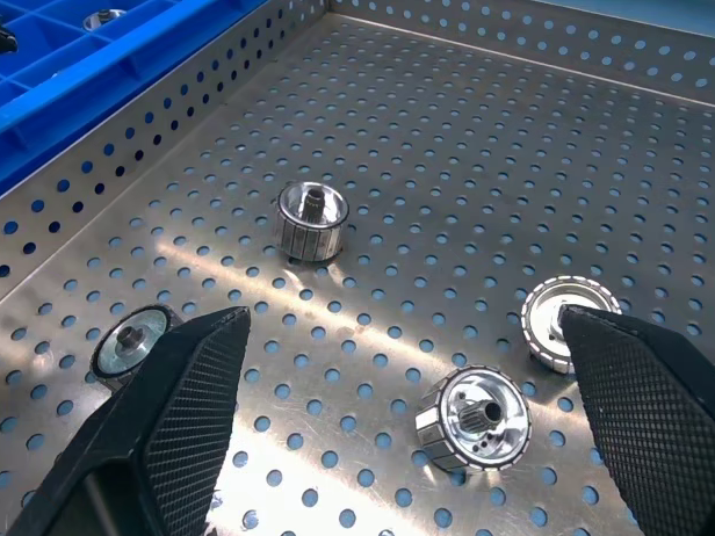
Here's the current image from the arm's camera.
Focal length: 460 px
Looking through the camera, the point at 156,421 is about 6.1 centimeters away.
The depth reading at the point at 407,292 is 24.6 centimeters.
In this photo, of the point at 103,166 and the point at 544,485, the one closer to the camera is the point at 544,485.
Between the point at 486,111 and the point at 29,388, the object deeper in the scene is the point at 486,111.
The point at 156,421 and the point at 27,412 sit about 18.2 centimeters from each other.
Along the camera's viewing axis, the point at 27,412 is 19.5 centimeters out.
